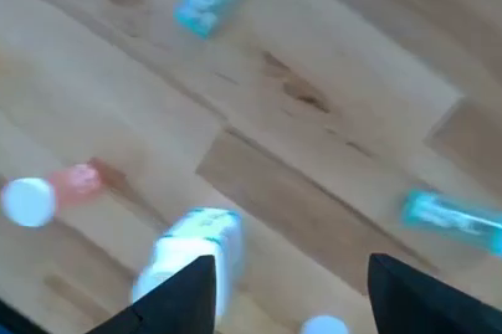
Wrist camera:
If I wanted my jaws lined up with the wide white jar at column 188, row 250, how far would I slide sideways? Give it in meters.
0.047 m to the left
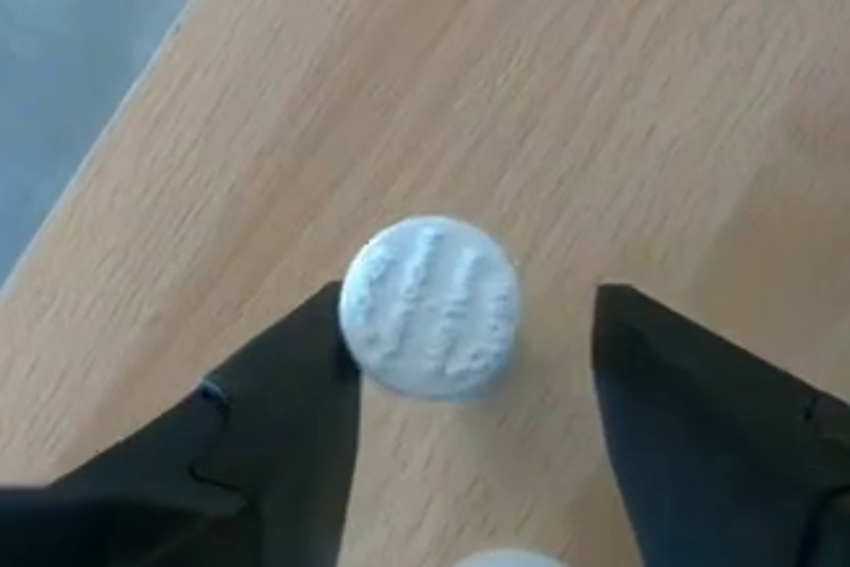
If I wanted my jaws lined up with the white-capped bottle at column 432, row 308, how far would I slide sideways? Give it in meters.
0.008 m to the left
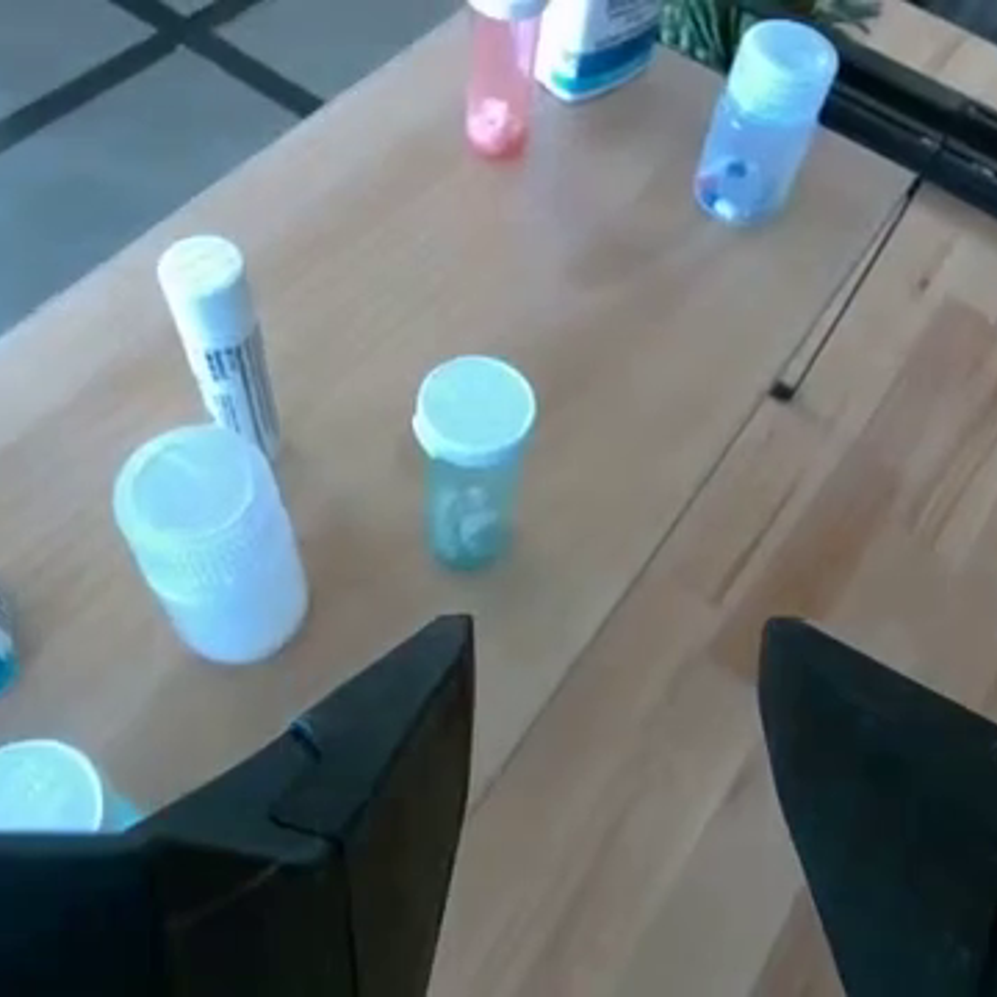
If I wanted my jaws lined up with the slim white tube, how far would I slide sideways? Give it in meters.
0.086 m to the left
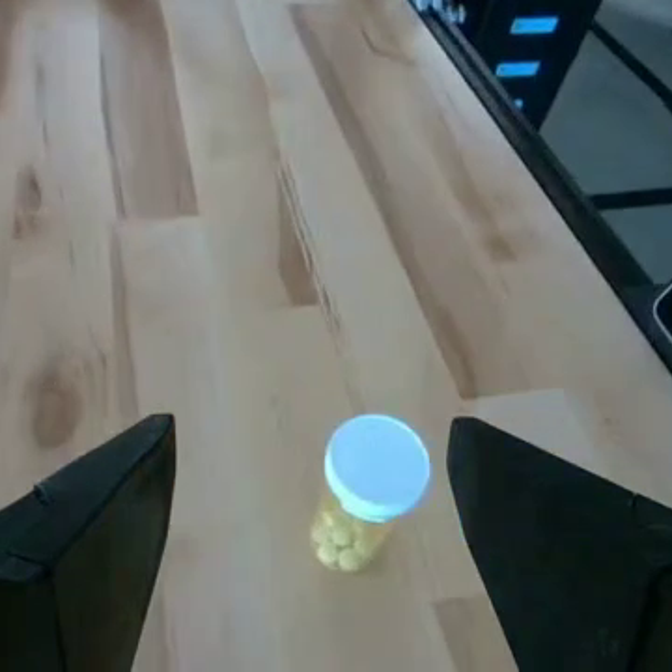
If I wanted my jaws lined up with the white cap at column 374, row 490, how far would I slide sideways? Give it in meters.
0.016 m to the right
